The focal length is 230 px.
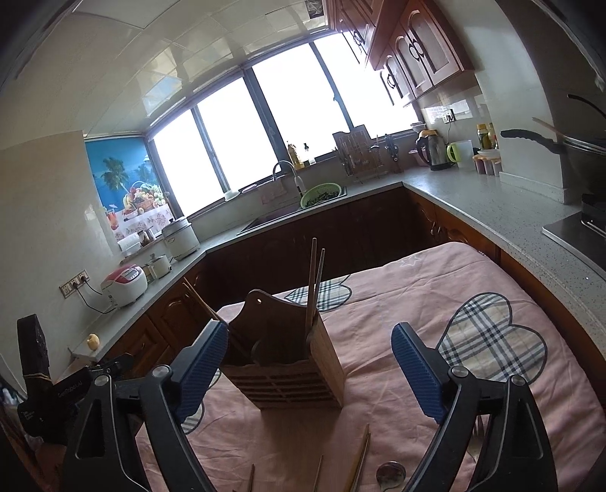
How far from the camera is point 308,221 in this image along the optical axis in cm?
143.9

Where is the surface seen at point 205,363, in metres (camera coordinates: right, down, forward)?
(-0.044, 0.044, 0.085)

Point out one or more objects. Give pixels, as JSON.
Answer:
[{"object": "wooden utensil holder", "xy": [288, 363]}]

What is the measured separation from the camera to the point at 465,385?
0.193ft

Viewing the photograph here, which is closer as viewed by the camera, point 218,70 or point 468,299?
point 468,299

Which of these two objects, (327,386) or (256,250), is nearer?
(327,386)

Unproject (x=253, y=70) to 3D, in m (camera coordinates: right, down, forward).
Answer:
(-0.510, -1.787, 1.630)

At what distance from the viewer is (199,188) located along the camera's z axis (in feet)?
7.20

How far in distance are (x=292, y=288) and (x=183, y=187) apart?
1.68m

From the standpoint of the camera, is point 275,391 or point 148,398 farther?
point 275,391

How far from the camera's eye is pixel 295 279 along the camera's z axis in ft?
5.36

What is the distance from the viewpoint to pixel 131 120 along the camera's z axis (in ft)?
4.87

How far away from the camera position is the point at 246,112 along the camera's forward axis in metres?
1.83

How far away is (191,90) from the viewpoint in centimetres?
167.8

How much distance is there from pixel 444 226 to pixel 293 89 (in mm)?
1802

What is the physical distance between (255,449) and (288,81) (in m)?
2.38

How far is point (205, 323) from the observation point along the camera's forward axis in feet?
4.63

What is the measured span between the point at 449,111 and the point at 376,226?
3.405 feet
